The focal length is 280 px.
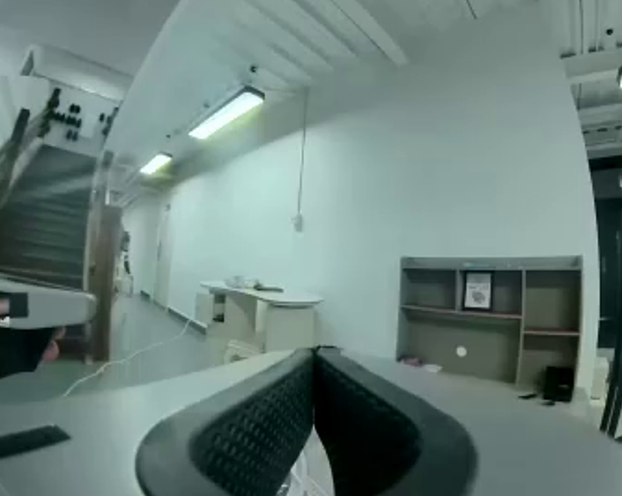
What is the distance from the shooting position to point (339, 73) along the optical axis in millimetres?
2187

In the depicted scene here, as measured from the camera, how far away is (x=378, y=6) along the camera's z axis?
1.404 meters

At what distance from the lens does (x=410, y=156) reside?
167.0 centimetres

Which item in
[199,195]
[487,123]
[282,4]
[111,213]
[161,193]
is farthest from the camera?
[161,193]

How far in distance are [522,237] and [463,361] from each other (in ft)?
2.320

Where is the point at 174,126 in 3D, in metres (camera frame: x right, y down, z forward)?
(-1.892, -1.618, 3.374)

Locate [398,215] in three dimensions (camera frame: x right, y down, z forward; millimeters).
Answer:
(557, -197, 1708)

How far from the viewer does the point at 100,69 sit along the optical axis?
3183 millimetres

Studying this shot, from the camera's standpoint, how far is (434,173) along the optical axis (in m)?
1.549

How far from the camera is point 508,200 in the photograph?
49.10 inches

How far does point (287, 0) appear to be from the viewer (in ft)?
4.715

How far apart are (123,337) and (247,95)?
9.259ft

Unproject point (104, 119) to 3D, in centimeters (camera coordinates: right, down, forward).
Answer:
(-397.6, -231.3, 424.3)

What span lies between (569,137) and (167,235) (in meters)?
5.577

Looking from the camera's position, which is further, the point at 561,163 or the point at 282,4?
the point at 282,4

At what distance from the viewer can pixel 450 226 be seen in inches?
57.72

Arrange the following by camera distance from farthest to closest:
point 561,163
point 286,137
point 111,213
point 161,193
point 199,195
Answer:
point 161,193 → point 199,195 → point 286,137 → point 111,213 → point 561,163

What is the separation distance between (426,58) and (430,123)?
54.3 centimetres

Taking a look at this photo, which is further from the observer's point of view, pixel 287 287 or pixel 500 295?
pixel 287 287

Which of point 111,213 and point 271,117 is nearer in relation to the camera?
point 111,213

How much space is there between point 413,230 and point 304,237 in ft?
3.136

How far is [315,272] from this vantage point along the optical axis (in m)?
2.182

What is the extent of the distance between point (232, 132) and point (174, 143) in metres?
1.154
